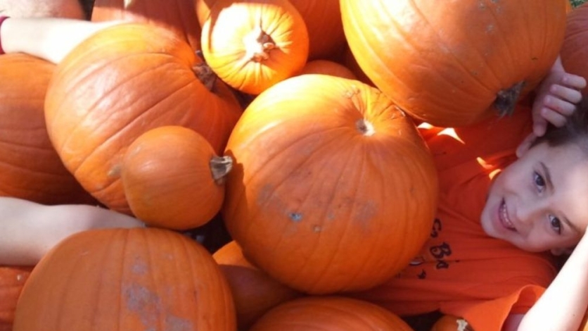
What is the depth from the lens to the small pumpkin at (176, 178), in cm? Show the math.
Opposite edges: (119, 169), (231, 169)
Physical size parallel to the image plane ≈ 31.8 cm
Size in the image = 231 - 119 = 112 px
Focal length ≈ 680 px
Distance = focal length × physical size / size in the image = 680 × 31.8 / 112 = 193.1 cm
